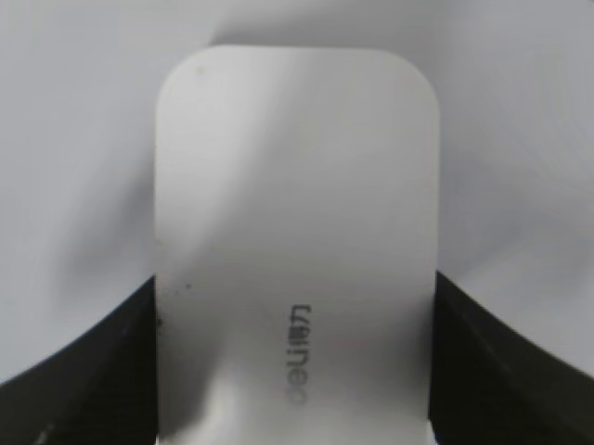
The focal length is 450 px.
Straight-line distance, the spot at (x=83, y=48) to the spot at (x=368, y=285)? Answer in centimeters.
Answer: 9.5 cm
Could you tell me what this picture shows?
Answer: A white block with rounded corners and small grey lettering sits between two dark gripper fingers, above a pale grey background.
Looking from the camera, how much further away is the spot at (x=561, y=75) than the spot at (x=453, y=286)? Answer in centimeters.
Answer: 2.4 cm
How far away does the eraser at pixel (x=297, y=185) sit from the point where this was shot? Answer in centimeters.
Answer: 9.5 cm
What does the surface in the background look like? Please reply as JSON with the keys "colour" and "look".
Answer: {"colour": "pale grey", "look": "plain and blurry with soft shadows"}
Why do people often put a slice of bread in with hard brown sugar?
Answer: The sugar takes up moisture from the bread and becomes soft again.
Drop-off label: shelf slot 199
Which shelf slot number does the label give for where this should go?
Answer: The label says it should go in shelf slot 199.
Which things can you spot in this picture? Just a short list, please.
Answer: White rounded block, dark gripper fingers, pale surface
